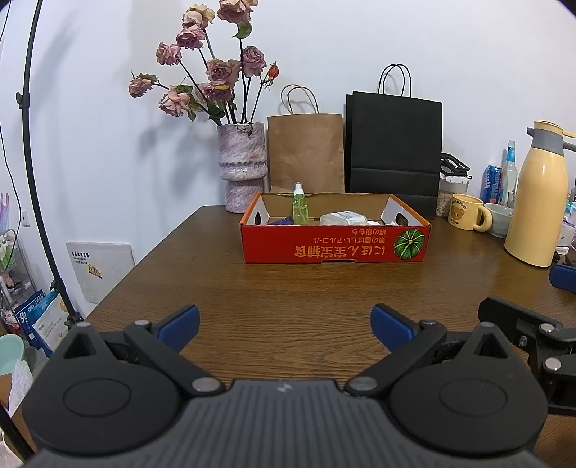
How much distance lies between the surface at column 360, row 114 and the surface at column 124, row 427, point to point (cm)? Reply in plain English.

The segment joining the surface at column 360, row 114 and the surface at column 124, row 427 has a length of 70.0 cm.

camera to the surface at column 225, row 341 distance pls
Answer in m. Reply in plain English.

The estimated depth of the surface at column 225, row 341 from the camera is 0.288 m.

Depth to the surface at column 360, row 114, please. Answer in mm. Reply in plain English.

The surface at column 360, row 114 is at a depth of 602 mm.

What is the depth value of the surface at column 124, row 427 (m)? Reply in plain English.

From where the picture was taken, the surface at column 124, row 427 is about 0.038 m away.

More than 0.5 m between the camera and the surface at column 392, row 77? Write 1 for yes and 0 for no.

1

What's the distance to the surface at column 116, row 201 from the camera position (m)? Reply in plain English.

The surface at column 116, row 201 sits 0.857 m from the camera.

